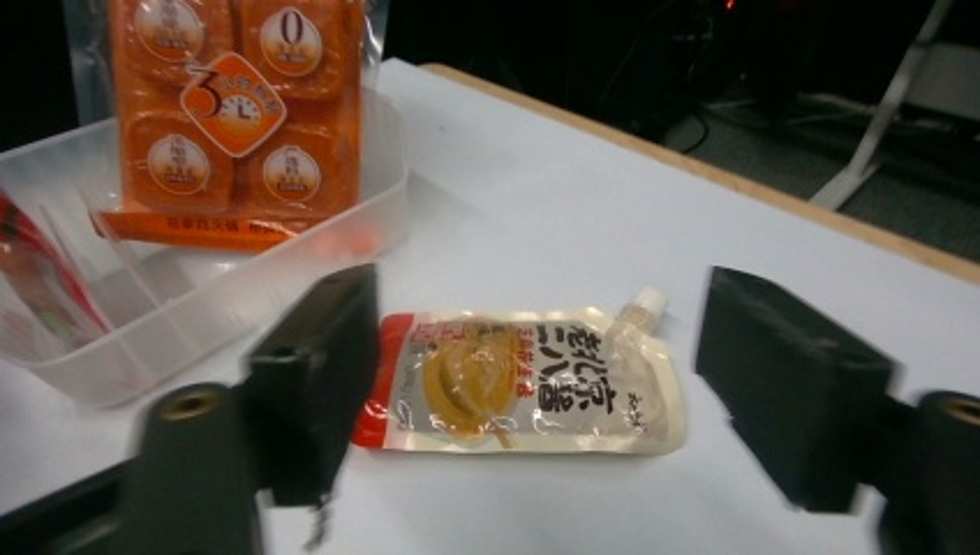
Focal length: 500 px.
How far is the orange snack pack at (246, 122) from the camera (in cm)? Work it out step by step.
Real size ≈ 14.4 cm
Endpoints: (119, 119), (359, 126)
Apparent size = √((359 − 119)² + (126 − 119)²) = 240 px
Depth = focal length × real size ÷ apparent size = 500 × 14.4 ÷ 240 = 30.0 cm
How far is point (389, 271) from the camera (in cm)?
33.6
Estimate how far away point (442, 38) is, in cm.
148.2
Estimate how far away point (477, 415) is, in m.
0.239
